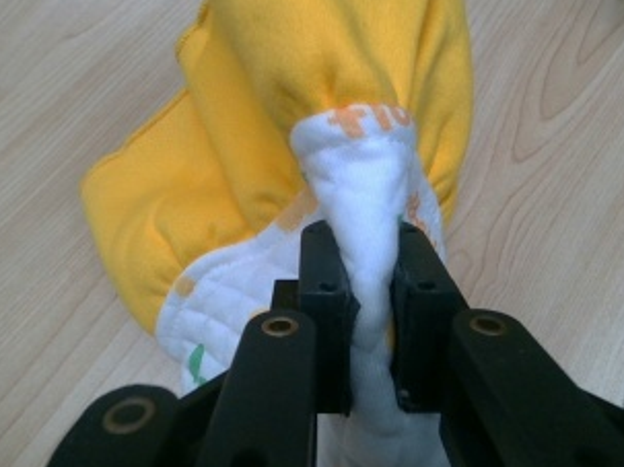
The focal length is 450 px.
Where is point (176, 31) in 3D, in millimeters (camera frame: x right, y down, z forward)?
(-71, -105, 231)

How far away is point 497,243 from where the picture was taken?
202 mm

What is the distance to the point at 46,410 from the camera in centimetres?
18.4

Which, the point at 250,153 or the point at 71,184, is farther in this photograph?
the point at 71,184

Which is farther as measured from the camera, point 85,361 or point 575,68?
point 575,68

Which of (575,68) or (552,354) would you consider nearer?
(552,354)

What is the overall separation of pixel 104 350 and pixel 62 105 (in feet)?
0.401

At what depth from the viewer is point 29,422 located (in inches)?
7.22

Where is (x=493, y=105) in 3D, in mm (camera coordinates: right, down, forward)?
(90, -63, 220)

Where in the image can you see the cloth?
(330, 116)

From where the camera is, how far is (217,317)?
0.131 metres

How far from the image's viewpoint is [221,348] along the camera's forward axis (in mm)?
130

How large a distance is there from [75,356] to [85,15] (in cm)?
17.4

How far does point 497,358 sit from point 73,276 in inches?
7.47

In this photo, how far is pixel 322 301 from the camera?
7.5 cm

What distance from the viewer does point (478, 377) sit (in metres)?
0.061

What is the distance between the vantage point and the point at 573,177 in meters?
0.210

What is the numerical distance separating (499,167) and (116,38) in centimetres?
20.4
